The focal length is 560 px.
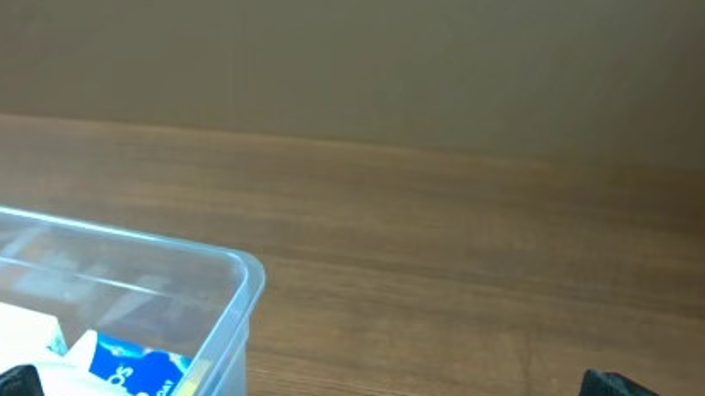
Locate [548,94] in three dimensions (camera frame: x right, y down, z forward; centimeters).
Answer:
(20.1, -10.6, 57.6)

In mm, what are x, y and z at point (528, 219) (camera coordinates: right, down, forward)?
(156, 19, 500)

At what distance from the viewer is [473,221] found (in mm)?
492

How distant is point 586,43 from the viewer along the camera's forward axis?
1.792 ft

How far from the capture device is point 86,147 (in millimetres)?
589

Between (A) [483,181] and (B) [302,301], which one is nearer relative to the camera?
(B) [302,301]

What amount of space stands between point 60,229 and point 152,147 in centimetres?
32.6

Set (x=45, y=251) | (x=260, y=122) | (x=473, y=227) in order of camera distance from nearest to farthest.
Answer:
(x=45, y=251), (x=473, y=227), (x=260, y=122)

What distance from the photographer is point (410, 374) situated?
333 millimetres

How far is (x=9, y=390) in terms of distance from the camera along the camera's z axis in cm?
8.0

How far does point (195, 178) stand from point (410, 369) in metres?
0.304

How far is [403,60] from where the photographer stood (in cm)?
57.5

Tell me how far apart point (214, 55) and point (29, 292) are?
35.2 centimetres

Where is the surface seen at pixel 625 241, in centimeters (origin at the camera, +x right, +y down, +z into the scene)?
(22.9, 3.7, 47.6)

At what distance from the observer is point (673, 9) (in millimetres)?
522

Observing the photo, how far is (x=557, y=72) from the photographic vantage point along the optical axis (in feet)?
1.850

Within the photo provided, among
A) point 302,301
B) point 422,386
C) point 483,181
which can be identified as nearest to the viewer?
point 422,386

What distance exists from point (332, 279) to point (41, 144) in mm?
394

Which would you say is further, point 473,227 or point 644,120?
point 644,120

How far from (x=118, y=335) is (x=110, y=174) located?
26.4 cm

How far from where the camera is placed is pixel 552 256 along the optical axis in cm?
45.0

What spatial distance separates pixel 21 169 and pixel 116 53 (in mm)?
165
